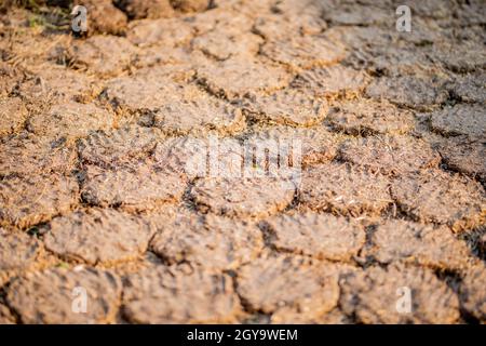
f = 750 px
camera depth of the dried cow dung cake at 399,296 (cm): 146.2
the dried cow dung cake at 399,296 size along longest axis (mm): 230
